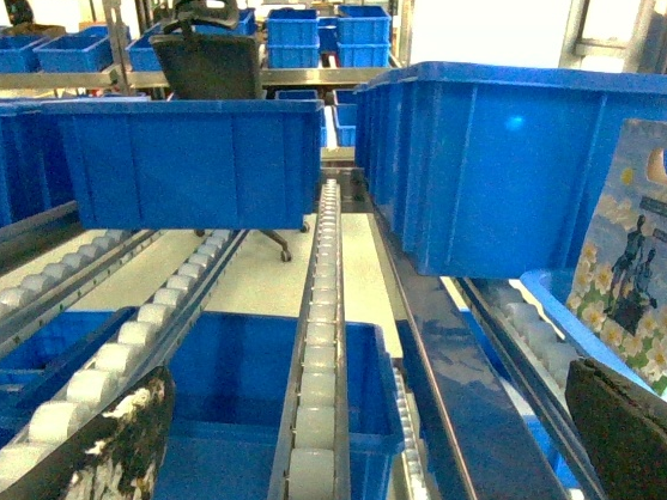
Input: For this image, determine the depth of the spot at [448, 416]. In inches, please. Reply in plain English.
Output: The spot at [448, 416] is at a depth of 9.7 inches.
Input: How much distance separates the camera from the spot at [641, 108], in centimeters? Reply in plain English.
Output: The spot at [641, 108] has a depth from the camera of 36.7 centimeters.
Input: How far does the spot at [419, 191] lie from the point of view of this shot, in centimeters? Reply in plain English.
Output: The spot at [419, 191] is at a depth of 40.6 centimeters.
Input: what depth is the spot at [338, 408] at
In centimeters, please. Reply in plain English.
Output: Relative to the camera, the spot at [338, 408] sits at a depth of 29.6 centimeters.
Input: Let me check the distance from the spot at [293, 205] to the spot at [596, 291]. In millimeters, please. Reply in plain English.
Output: The segment joining the spot at [293, 205] and the spot at [596, 291] has a length of 416 millimeters.
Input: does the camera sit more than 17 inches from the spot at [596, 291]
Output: no
